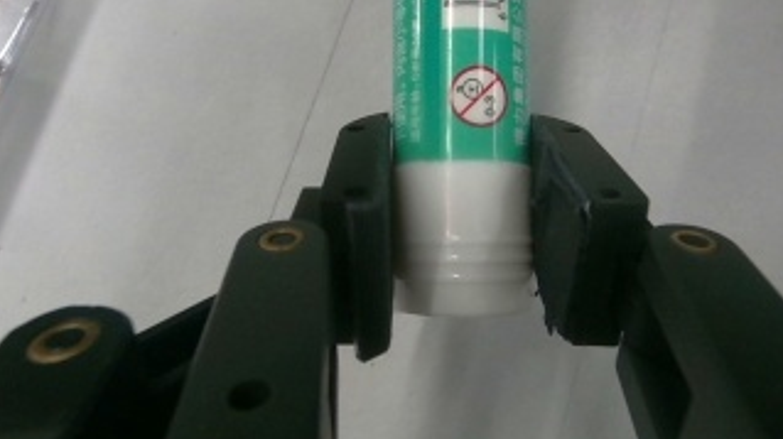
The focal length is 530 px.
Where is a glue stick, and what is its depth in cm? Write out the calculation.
Position in the image: (460, 64)
Edge pixels: (391, 117), (528, 115)
Apparent size = sqrt((528 - 391)^2 + (117 - 115)^2) = 137 px
Physical size ≈ 2.2 cm
Depth = focal length * physical size / apparent size = 530 * 2.2 / 137 = 8.5 cm
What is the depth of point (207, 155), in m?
0.16
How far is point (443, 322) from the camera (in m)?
0.14
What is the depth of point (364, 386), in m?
0.14
